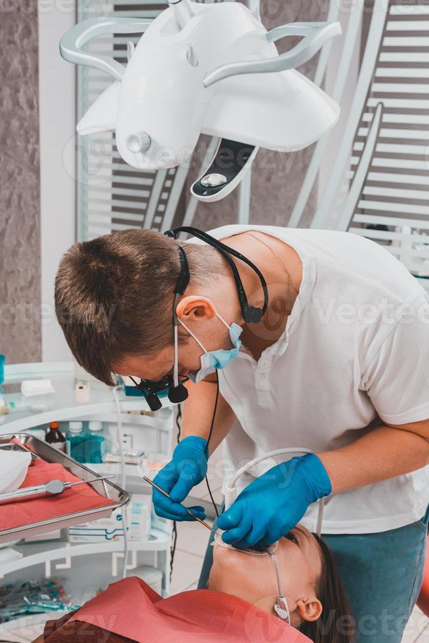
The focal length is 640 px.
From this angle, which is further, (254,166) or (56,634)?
(254,166)

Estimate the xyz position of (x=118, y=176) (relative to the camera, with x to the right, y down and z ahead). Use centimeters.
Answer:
(-46, -69, 305)

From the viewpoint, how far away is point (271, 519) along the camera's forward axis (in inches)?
44.9

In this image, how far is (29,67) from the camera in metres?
2.98

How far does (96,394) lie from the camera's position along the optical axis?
2008 mm

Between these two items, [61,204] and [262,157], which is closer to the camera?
[262,157]

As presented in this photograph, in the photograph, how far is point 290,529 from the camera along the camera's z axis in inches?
48.7

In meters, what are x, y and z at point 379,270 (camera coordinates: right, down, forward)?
(0.29, -0.09, 1.15)

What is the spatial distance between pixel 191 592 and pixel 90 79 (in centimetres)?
248

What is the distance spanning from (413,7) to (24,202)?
192 centimetres

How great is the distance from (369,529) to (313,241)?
1.91 feet

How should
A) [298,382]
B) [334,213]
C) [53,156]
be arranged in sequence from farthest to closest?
[53,156] → [334,213] → [298,382]

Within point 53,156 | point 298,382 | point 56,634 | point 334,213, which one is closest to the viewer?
point 56,634

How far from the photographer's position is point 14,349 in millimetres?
3354

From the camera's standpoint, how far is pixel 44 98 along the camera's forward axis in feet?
9.81

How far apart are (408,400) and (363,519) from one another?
0.29m

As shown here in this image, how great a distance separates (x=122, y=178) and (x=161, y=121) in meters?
2.02

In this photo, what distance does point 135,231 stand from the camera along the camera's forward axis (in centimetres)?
101

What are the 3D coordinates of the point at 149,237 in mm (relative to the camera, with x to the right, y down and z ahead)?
(-102, -131, 1003)

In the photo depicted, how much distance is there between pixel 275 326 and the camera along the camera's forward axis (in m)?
1.16

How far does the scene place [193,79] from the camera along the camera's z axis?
103 cm

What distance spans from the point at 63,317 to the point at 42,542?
45.3 inches

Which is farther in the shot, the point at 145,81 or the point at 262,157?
the point at 262,157
